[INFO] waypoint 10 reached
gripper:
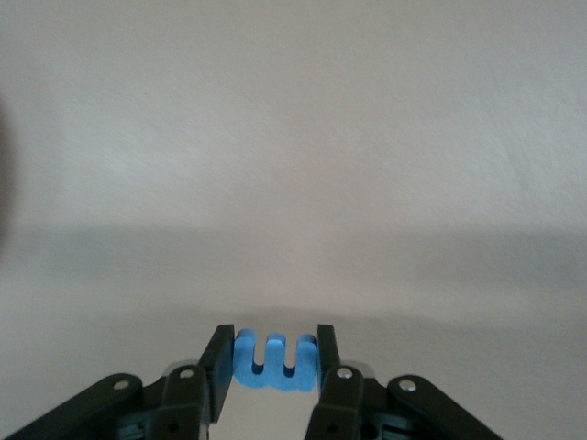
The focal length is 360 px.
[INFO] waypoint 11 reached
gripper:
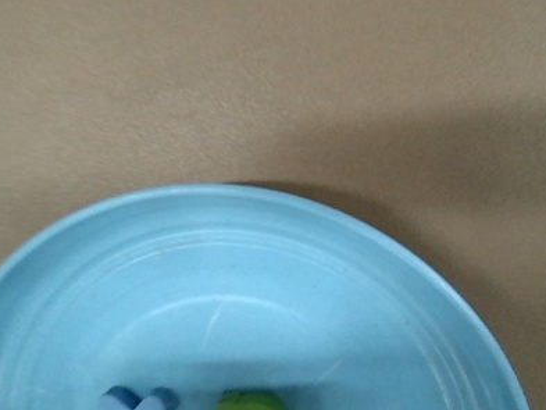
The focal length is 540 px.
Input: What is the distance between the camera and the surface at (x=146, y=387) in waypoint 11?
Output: 0.190 meters
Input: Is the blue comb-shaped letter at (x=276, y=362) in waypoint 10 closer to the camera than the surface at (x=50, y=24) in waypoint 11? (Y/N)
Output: Y
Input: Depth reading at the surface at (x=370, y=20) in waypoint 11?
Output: 0.172 meters
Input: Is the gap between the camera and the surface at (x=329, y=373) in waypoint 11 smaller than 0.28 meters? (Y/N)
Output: Y
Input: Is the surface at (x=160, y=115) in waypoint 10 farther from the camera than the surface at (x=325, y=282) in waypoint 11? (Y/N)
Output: Y
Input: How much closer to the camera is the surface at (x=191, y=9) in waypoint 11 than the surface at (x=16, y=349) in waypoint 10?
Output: 0.052 meters
